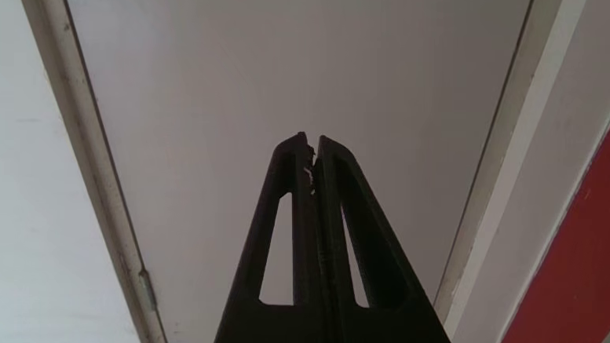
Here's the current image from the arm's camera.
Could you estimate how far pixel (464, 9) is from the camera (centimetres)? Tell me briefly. About 56.3 centimeters.
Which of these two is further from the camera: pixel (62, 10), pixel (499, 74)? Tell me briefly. My answer is pixel (499, 74).
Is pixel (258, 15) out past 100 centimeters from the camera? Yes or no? no
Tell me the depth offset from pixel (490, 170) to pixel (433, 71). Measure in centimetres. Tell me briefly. Around -10.8 centimeters, I think.
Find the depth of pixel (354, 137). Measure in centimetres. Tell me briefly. Somewhere near 66.0 centimeters.
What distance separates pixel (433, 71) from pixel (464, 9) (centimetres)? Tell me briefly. Just about 7.6 centimeters.
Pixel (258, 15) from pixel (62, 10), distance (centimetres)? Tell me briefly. Approximately 20.9 centimeters.
